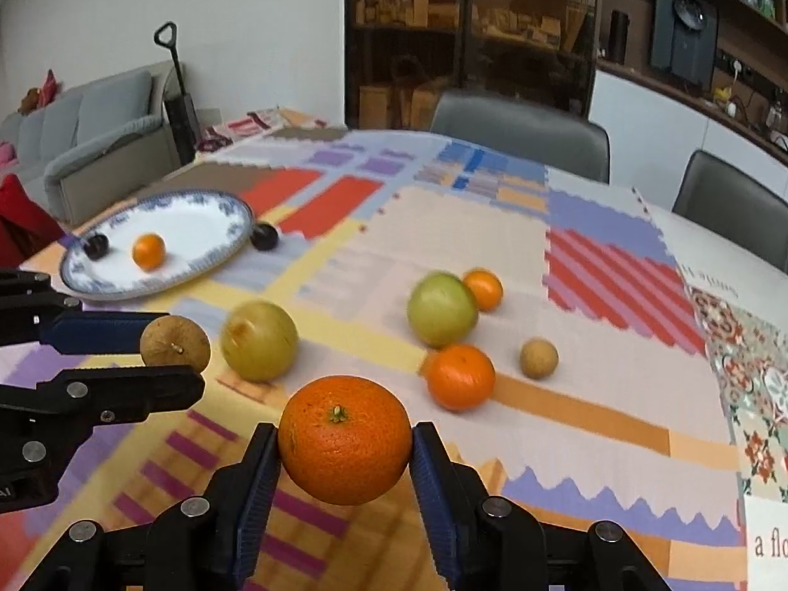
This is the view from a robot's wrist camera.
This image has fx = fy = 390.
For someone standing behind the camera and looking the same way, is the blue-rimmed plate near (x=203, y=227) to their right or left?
left
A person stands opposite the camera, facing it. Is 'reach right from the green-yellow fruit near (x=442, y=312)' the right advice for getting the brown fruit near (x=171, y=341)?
yes
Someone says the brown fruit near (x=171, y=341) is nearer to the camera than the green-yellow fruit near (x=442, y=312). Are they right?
yes
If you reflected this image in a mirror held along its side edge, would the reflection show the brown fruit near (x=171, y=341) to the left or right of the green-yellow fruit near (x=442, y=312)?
right
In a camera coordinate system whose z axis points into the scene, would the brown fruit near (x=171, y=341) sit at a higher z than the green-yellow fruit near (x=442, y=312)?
no
